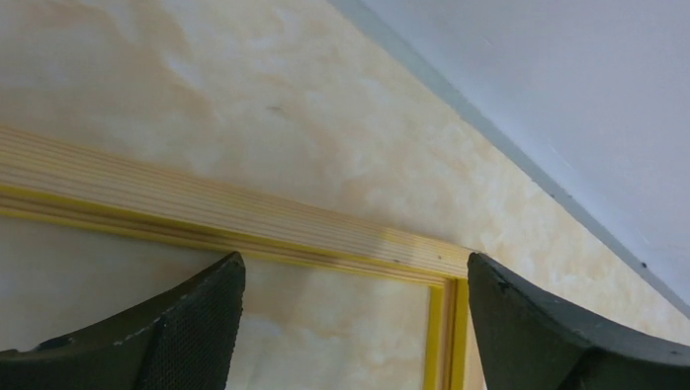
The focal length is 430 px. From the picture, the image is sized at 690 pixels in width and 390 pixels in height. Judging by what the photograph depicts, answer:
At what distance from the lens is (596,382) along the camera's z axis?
0.220 ft

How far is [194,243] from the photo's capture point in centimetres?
14.4

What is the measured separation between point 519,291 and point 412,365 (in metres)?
0.11

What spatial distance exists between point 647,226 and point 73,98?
400mm

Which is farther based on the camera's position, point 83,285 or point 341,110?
point 341,110

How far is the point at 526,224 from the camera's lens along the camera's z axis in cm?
27.0

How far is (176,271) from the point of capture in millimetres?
139

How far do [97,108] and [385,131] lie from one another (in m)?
0.12

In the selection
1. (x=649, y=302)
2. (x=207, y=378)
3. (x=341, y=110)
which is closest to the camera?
(x=207, y=378)

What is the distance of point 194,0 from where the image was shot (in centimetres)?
15.8

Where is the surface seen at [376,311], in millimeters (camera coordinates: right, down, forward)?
(14, 52, 188)

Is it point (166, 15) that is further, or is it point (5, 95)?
point (166, 15)

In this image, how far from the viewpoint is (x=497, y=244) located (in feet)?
0.81

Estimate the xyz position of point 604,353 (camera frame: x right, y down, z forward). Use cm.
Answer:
(4.1, 2.5, 6.5)

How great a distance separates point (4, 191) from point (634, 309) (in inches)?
16.81

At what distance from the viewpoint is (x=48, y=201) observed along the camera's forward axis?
122mm

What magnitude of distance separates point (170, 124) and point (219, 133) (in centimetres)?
1.7

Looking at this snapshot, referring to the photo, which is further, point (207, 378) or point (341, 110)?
point (341, 110)

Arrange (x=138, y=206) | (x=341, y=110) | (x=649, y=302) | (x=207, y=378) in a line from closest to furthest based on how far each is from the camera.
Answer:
(x=207, y=378)
(x=138, y=206)
(x=341, y=110)
(x=649, y=302)

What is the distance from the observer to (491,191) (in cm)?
25.1

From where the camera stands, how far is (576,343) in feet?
0.24

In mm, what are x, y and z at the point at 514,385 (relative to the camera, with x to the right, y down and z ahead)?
(42, 47, 102)

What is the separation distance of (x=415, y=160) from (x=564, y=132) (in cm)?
11.9
